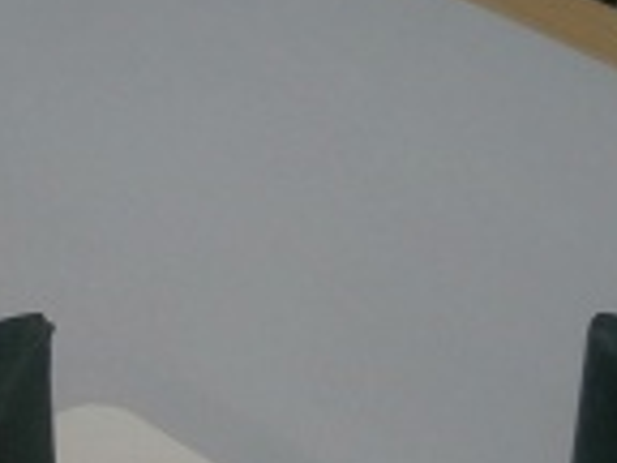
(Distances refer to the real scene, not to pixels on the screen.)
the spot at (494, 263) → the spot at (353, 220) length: 5.2 cm
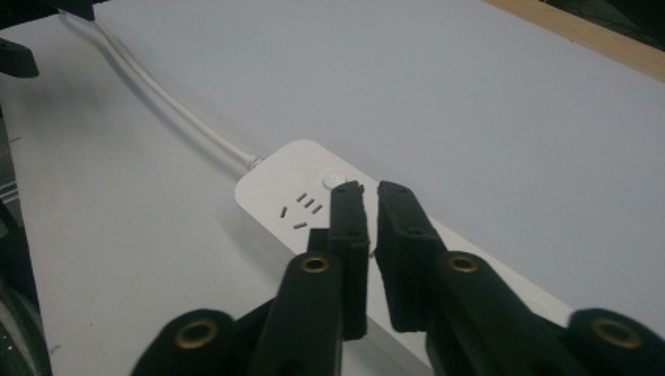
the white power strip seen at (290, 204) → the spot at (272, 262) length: 4.1 cm
